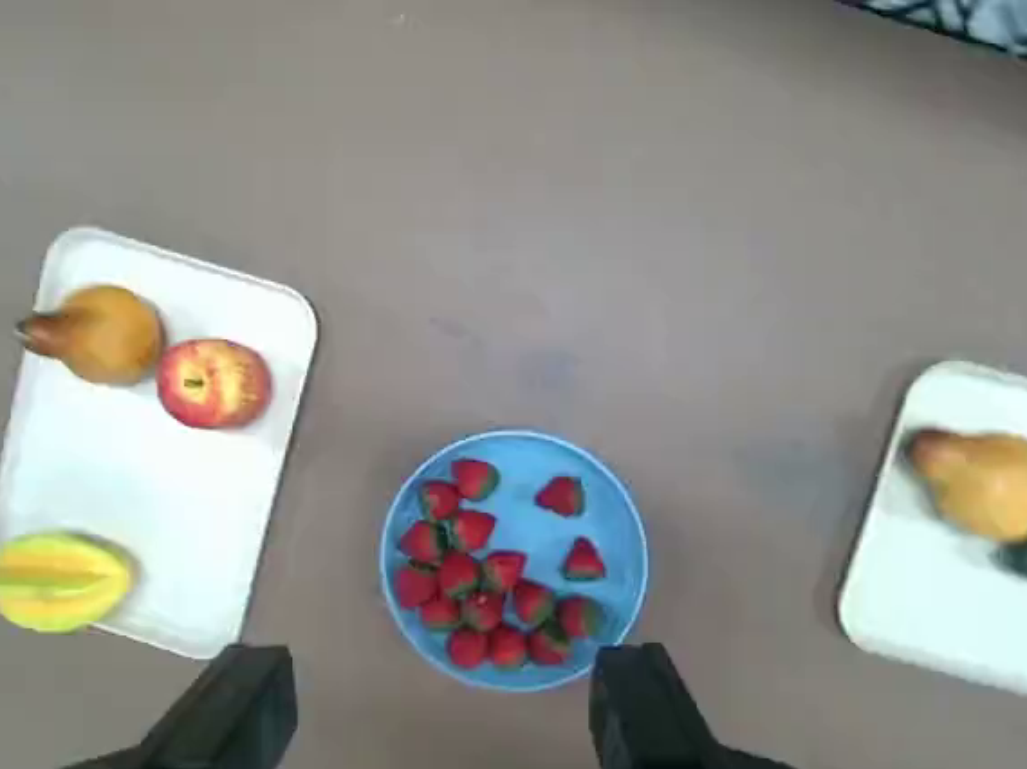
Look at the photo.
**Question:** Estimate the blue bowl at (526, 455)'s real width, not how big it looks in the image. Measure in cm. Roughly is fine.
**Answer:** 20

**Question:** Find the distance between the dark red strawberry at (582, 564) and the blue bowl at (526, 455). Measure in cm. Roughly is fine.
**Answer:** 9

